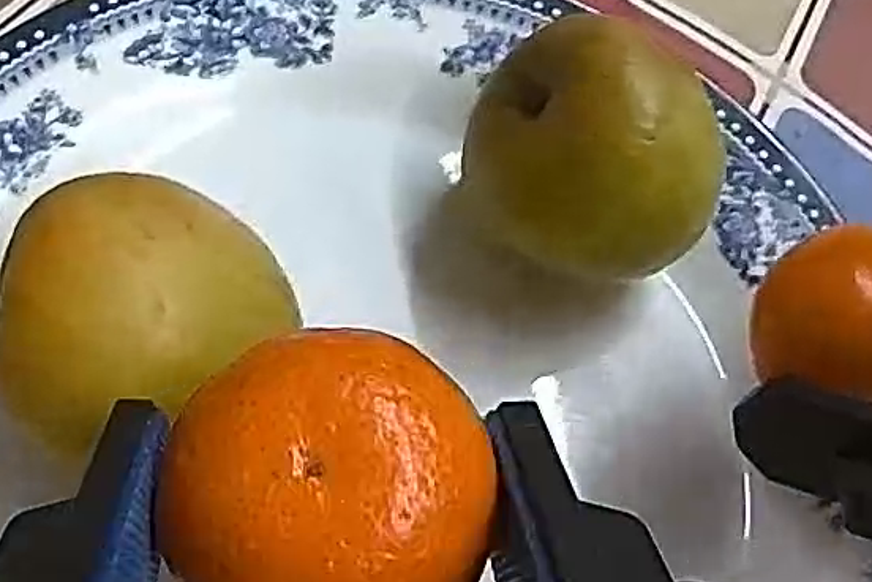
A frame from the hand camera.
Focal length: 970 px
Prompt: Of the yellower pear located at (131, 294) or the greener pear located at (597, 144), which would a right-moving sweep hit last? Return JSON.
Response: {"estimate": "the greener pear"}

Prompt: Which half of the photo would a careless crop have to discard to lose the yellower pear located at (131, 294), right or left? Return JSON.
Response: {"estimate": "left"}

